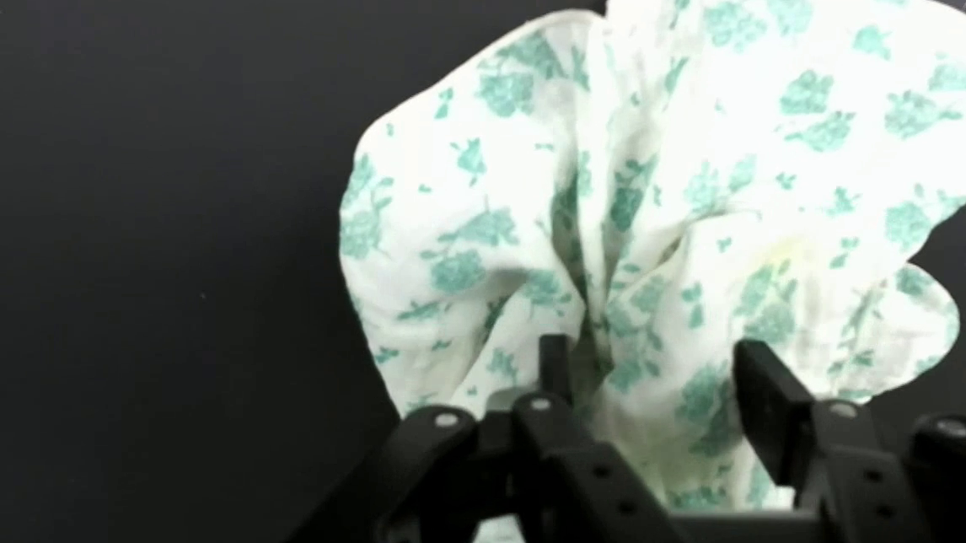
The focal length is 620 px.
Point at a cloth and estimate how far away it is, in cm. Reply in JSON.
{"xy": [664, 186], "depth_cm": 14.7}
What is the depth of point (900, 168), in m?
0.157
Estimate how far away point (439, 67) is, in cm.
15.8
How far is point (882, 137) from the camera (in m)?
0.155
